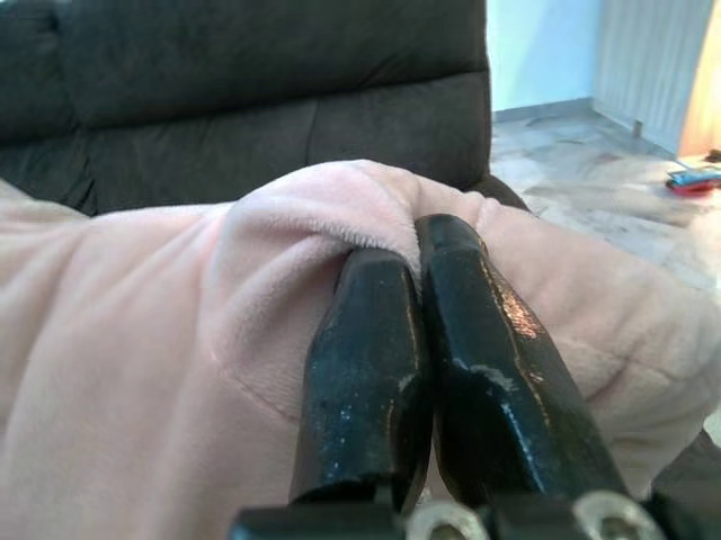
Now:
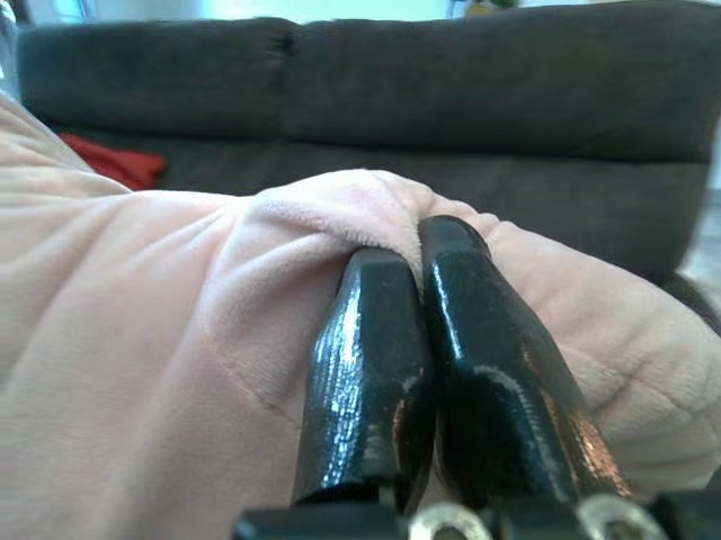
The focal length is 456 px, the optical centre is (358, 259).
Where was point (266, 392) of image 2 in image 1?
moved
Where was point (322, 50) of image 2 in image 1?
[93, 22]
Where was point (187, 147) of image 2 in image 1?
out of view
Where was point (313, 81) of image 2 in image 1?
[94, 59]
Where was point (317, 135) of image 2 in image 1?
[118, 117]
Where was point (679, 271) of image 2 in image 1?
[486, 172]
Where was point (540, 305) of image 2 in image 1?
moved
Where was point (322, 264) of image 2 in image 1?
moved
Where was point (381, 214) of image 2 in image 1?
moved
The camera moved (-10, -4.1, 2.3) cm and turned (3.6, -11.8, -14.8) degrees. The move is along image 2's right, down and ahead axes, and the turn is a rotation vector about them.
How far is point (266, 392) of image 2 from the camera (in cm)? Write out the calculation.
Match in image 1: it moved, so can't triangulate
Estimated depth ~ 8.2 cm
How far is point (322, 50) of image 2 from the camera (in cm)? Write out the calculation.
Match in image 1: (93, 22)
Lens distortion: small
With the camera's turn undone = (93, 22) rotated by (-3.6, 11.8, 14.8) degrees = (268, 32)
Parallax in x = 268 - 322 = -54 px
Pixels from centre = 268 - 358 = -90 px
Depth = (focal length * move right - pixels from centre * move ahead) / parallax = (456 * (-10) - (-90) * 2.3) / (-54) = (-4560 - (-207)) / (-54) = -4353 / (-54) = 80.6 cm
